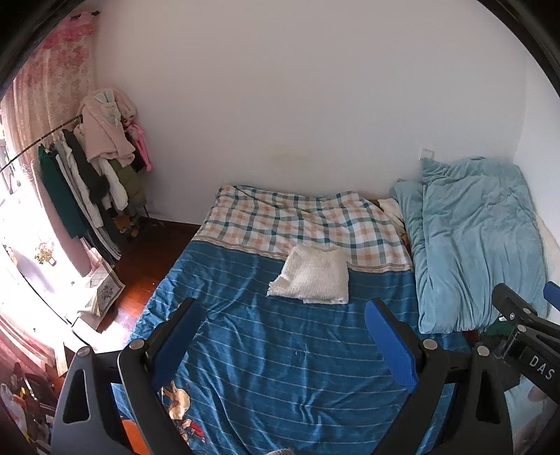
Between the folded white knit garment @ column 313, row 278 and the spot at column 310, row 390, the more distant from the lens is the folded white knit garment @ column 313, row 278.
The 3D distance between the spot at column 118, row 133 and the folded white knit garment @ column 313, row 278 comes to 1617 mm.
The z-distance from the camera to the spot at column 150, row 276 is 1469 mm.
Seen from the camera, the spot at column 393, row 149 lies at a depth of 1077 mm.
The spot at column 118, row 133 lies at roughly 1062 mm from the camera.
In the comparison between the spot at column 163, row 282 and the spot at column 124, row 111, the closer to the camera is the spot at column 163, row 282.
